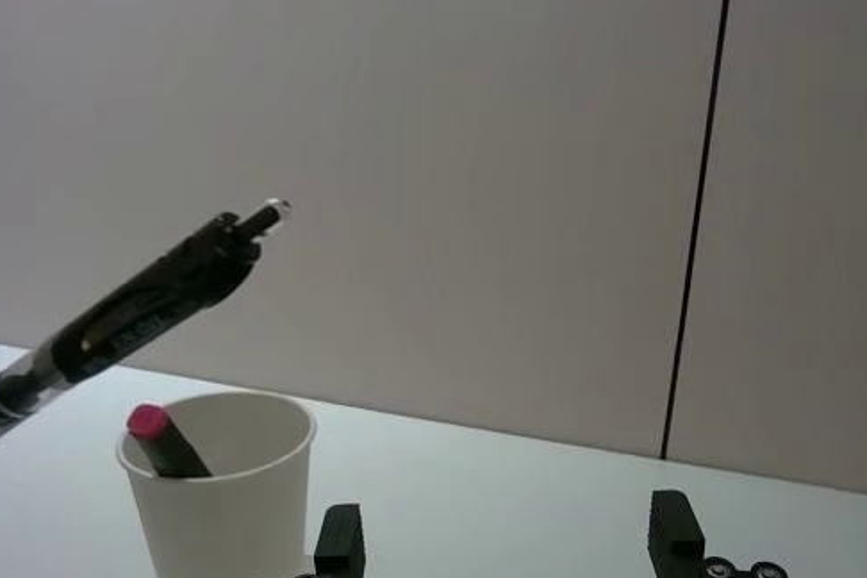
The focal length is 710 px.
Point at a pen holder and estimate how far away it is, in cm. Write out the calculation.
Position in the image: (225, 518)
Opposite edges: (142, 524), (306, 534)
Apparent size = sqrt((306 - 142)^2 + (534 - 524)^2) = 164 px
Physical size ≈ 7.5 cm
Depth = focal length * physical size / apparent size = 710 * 7.5 / 164 = 32.5 cm
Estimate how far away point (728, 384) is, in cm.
50.6
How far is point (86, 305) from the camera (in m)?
0.643
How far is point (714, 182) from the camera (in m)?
0.461
